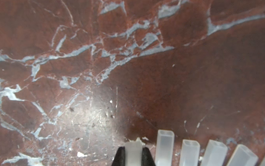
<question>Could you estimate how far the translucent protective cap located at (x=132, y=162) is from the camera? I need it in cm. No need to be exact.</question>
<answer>9 cm.</answer>
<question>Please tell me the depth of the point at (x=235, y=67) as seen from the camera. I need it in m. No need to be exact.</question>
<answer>0.08 m.</answer>
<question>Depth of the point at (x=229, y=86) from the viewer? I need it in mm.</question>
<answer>88 mm.</answer>
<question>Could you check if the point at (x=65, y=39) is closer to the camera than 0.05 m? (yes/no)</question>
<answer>No.</answer>
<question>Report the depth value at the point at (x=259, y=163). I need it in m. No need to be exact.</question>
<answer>0.10 m.</answer>
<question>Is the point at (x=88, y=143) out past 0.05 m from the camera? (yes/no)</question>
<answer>Yes.</answer>
